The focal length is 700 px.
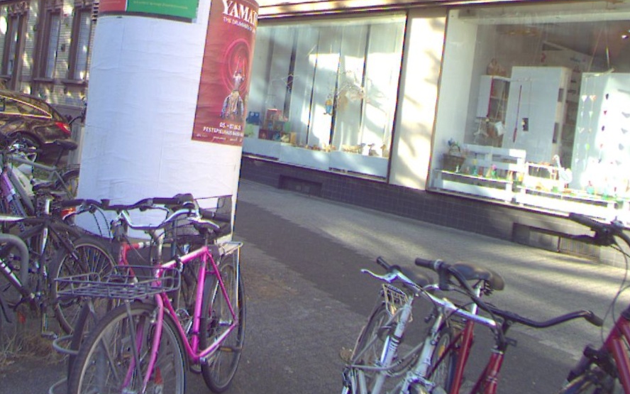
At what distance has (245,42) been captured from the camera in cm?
574

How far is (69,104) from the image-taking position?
68.1ft

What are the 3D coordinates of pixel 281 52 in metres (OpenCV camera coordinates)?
(-0.71, -2.85, 14.30)

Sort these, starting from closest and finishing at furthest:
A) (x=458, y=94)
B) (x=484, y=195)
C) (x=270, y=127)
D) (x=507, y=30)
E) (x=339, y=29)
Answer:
1. (x=484, y=195)
2. (x=458, y=94)
3. (x=507, y=30)
4. (x=339, y=29)
5. (x=270, y=127)

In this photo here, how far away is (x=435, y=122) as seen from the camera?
10905 millimetres

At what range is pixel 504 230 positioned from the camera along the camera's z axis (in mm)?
10105

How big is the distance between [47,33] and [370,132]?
14.7 m

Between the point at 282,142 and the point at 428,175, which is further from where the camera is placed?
the point at 282,142

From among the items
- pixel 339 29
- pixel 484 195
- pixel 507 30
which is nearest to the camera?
pixel 484 195

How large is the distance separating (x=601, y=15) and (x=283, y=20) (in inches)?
235

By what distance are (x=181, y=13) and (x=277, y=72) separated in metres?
9.03

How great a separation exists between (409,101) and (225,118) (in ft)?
20.0

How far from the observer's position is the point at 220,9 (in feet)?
17.9

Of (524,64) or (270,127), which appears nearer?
(524,64)

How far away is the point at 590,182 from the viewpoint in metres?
9.64

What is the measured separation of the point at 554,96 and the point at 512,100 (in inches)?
25.6

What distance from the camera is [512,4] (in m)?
9.98

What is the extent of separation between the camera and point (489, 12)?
11487 millimetres

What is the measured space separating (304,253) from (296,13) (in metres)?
6.35

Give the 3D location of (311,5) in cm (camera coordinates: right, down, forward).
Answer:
(-8, -334, 1257)

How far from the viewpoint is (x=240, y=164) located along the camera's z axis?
19.8ft

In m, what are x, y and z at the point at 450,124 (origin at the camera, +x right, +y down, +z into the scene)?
(2.05, -1.09, 11.17)

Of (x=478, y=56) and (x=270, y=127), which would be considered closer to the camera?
(x=478, y=56)
